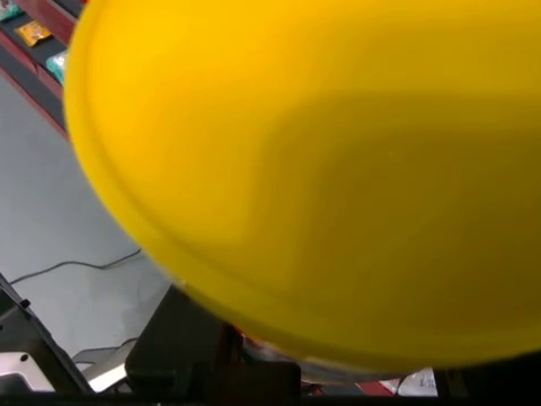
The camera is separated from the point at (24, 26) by 115.2 cm.
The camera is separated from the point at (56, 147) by 155.4 cm.
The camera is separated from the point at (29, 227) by 141.4 cm.
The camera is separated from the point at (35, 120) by 162.4 cm.
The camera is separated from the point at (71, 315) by 126.2 cm.
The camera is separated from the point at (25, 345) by 43.3 cm.
